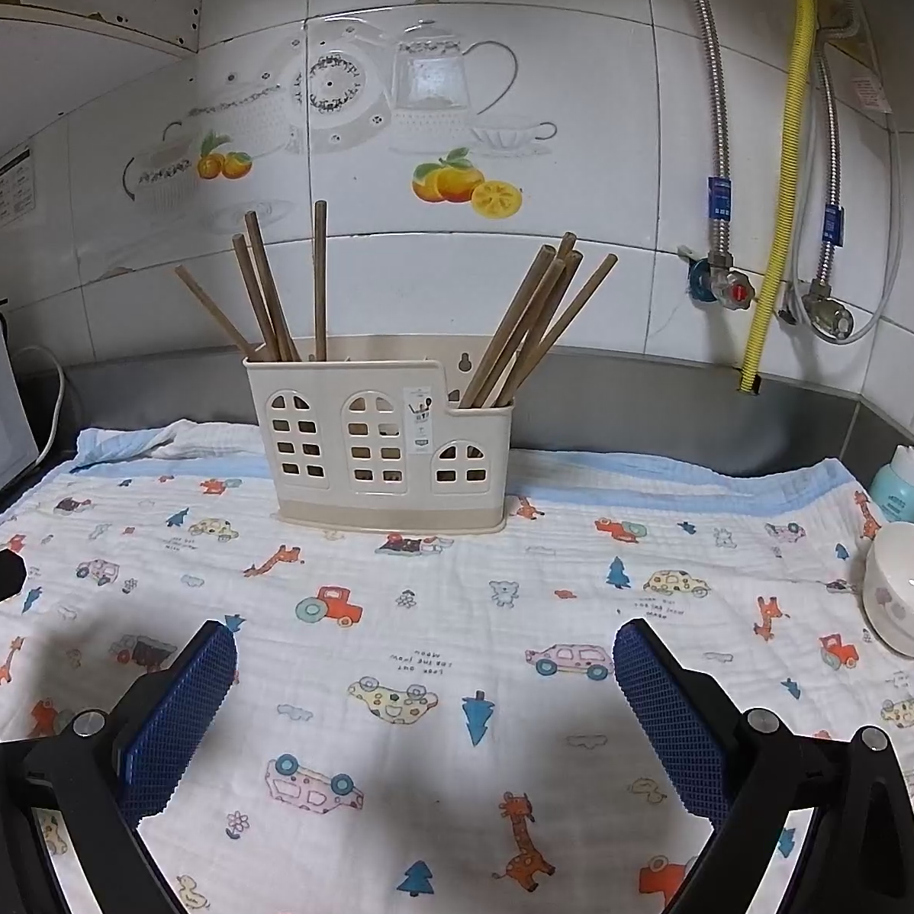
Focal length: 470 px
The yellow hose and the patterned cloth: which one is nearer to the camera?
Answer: patterned cloth
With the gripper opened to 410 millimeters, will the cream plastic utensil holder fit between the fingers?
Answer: yes
